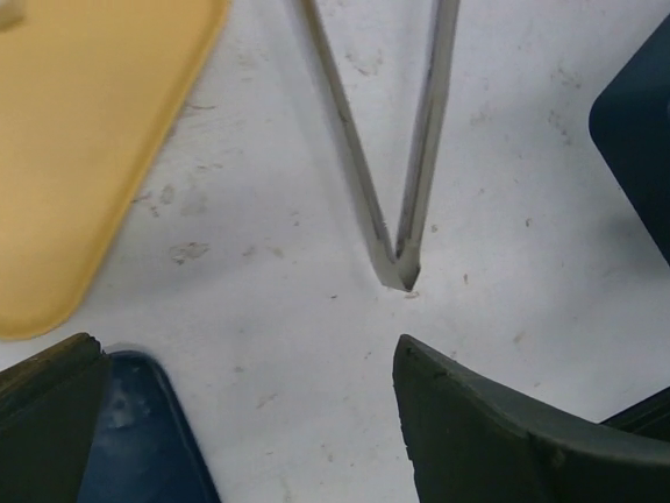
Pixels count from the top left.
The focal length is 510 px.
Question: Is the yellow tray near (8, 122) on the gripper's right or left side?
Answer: Left.

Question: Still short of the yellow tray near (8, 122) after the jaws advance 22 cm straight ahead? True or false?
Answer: False.

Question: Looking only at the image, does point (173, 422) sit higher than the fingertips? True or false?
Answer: False.

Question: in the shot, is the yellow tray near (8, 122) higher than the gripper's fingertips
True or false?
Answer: True.

